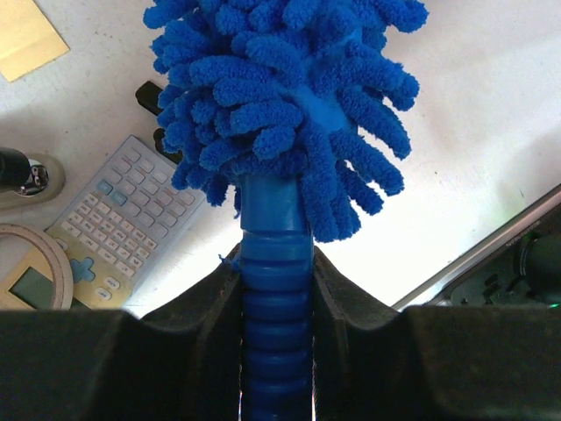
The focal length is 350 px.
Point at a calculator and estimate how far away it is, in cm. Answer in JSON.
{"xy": [116, 230], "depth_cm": 25.6}
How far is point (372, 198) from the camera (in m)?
0.11
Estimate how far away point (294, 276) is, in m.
0.11
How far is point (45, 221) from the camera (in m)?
0.26
